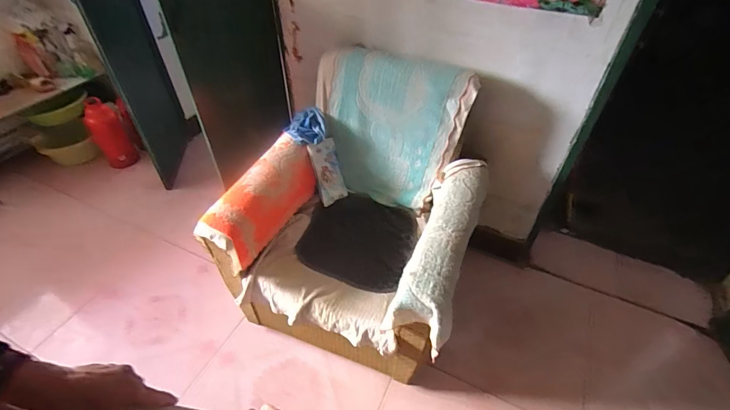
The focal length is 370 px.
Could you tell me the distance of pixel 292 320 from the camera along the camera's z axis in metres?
1.102

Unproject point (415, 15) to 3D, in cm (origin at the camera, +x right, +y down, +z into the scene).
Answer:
(15.8, -58.9, 115.3)

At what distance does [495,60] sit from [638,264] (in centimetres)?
114.2

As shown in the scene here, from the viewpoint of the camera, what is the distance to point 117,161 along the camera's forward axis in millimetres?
1942

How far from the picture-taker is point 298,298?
1094mm

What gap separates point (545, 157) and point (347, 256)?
2.495 ft

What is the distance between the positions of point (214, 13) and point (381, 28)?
1.721ft

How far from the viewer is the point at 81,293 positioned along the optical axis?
1449mm

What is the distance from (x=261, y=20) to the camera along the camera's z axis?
1.250 metres

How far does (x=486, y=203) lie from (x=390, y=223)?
45.3 centimetres

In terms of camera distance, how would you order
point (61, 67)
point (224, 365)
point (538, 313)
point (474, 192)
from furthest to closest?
point (61, 67), point (538, 313), point (224, 365), point (474, 192)

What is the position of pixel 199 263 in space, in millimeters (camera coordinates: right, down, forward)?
(-708, 253, 1591)

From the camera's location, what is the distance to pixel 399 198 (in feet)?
4.372

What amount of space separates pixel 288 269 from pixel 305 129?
48.6 centimetres

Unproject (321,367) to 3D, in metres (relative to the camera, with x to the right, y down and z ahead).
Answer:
(-0.151, 0.559, 1.275)

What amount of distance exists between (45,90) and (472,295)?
2.249 m

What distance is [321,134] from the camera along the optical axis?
1.284 metres

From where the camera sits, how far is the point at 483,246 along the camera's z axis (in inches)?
63.00

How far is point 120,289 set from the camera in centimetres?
147.3

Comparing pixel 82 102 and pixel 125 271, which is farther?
pixel 82 102

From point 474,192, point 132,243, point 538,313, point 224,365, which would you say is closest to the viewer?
point 474,192

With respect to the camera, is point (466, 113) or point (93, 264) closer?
point (466, 113)

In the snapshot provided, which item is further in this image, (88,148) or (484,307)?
(88,148)
